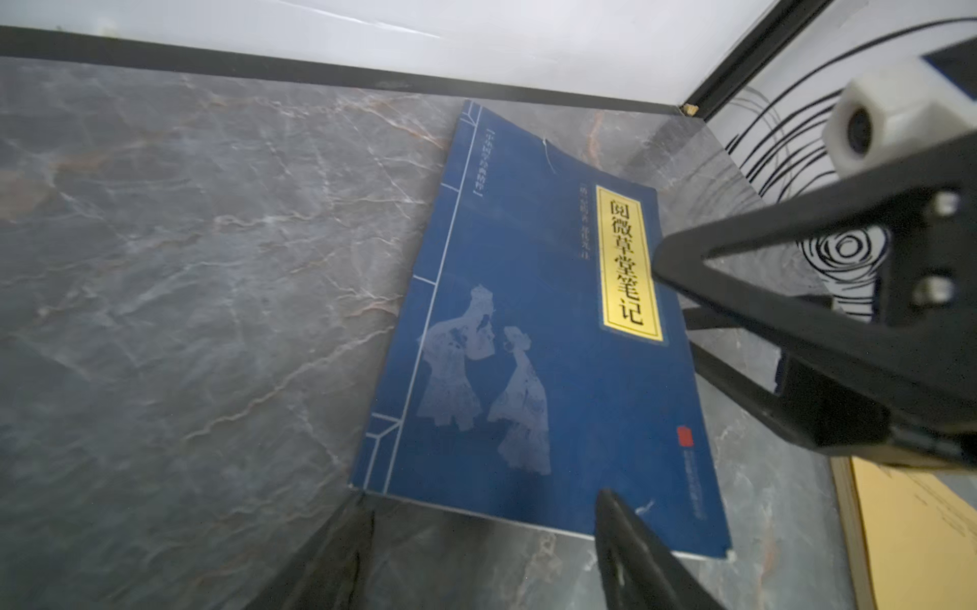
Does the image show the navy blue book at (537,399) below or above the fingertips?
In the image, the navy blue book at (537,399) is above the fingertips.
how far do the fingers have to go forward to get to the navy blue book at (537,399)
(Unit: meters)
About 0.036 m along the axis.
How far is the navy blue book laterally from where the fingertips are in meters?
0.019 m right, approximately.
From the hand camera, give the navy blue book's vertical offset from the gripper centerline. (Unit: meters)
Around 0.003 m up, I think.
